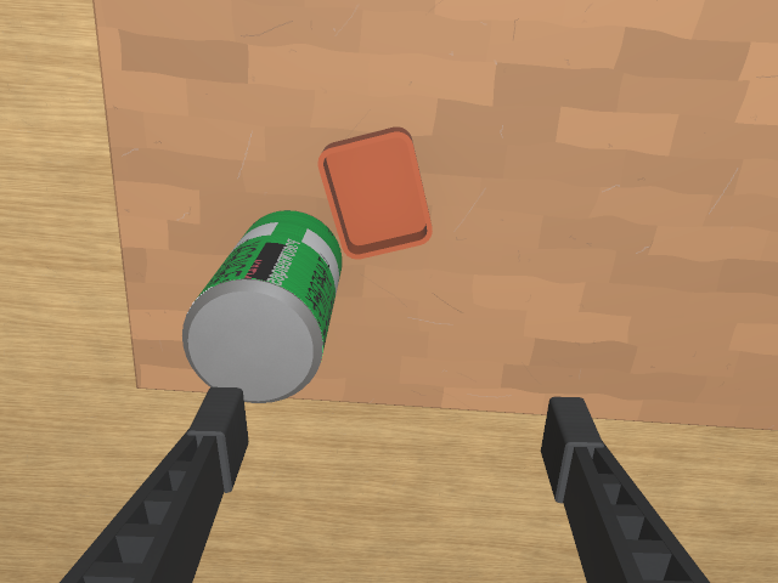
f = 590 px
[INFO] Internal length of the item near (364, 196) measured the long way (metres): 0.06
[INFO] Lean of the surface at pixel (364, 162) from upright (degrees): 90
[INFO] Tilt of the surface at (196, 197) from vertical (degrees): 90
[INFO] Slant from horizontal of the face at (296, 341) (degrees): 0
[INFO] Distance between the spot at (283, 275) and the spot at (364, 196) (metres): 0.11
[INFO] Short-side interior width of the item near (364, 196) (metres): 0.05
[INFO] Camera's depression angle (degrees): 66
